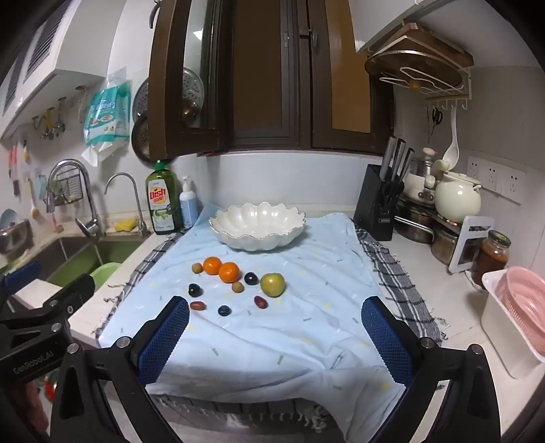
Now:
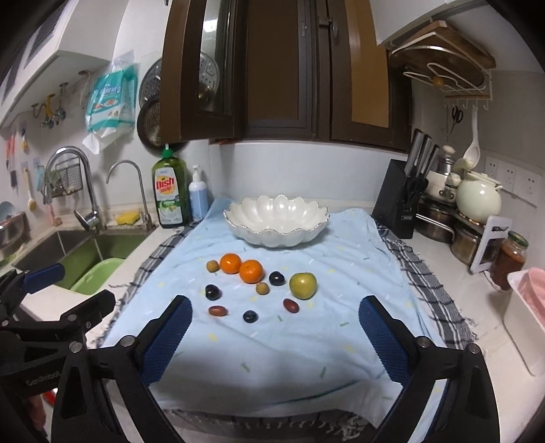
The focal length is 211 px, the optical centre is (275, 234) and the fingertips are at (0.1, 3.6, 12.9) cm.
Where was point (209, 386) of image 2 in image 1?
[185, 367]
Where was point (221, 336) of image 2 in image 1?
[198, 326]
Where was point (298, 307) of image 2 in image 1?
[266, 304]
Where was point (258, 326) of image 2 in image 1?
[230, 319]
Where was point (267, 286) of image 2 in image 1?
[241, 285]
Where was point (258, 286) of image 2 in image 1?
[234, 285]
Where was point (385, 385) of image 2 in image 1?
[335, 375]
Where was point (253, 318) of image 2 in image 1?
[226, 312]
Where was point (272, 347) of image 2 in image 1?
[240, 337]
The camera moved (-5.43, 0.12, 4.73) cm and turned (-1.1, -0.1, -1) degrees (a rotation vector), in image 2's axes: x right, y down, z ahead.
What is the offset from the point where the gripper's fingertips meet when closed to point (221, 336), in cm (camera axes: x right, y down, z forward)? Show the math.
Same point in image 1: (198, 326)
Lens distortion: too large to triangulate
Depth by eye ≈ 26.7 cm
Right of the camera ≈ -7.7 cm
Down from the camera ≈ 14.5 cm
Offset = (right, down, depth) - fingertips = (-7.7, 14.5, 26.7) - (0.1, 3.6, 12.9) = (-7.8, 10.9, 13.8) cm
Would closing now pinch that exact spot? no
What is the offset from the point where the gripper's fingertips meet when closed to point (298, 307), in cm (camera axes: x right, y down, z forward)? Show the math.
Same point in image 1: (266, 304)
Lens distortion: small
Without the rotation = (266, 304) rotated by (1.1, 0.1, 1) degrees = (265, 299)
Parallax in x = 265 - 298 = -33 px
Pixels from centre = 265 - 275 = -10 px
Depth = (focal length × move right - pixels from centre × move ahead) / parallax = (211 × (-5.43) - (-10) × 4.73) / (-33) = (-1145.73 - (-47.3)) / (-33) = -1098.43 / (-33) = 33.3 cm
Right of the camera ≈ 3.8 cm
Down from the camera ≈ 12.2 cm
Offset = (right, down, depth) - fingertips = (3.8, 12.2, 33.3) - (0.1, 3.6, 12.9) = (3.7, 8.6, 20.4) cm
Would closing now pinch that exact spot? no
